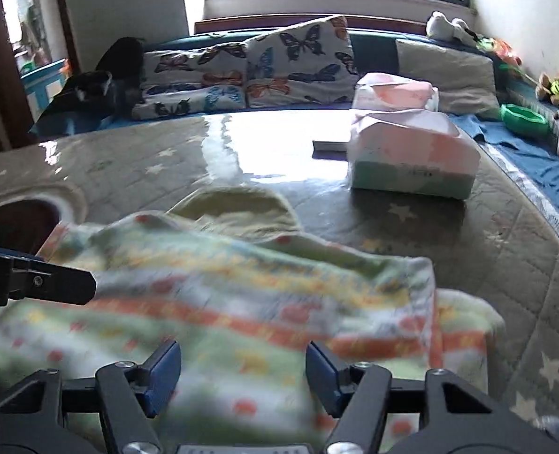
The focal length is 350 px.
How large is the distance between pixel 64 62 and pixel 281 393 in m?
4.041

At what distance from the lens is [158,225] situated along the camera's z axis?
9.64 inches

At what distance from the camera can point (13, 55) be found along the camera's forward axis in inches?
75.08

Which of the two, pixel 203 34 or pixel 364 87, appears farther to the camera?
pixel 203 34

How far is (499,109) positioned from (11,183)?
2.000 metres

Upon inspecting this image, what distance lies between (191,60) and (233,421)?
1.896 metres

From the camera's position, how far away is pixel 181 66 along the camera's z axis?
169.9 cm

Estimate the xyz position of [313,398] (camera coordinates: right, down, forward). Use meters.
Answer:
(0.017, 0.077, 0.144)

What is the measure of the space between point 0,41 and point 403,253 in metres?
3.026

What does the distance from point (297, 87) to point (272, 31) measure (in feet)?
1.161

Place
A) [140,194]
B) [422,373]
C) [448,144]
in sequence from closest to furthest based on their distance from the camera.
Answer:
[422,373] < [448,144] < [140,194]

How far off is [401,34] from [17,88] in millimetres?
2779

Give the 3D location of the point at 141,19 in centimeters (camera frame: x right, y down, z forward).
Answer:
(-78.8, -129.3, 173.3)

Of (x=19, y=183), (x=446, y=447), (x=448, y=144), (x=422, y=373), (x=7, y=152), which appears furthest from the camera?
(x=7, y=152)

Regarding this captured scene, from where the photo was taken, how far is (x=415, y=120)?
298 millimetres

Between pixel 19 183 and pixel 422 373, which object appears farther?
pixel 19 183

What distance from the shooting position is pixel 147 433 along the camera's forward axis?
0.182ft

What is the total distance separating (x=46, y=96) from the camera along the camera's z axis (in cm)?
274.5

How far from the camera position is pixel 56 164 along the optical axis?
0.442 m

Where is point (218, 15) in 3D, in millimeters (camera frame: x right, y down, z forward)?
(-396, -1579, 2212)

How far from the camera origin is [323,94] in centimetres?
168.7

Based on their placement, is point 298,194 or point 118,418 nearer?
point 118,418

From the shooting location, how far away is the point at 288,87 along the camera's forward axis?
167.7 cm
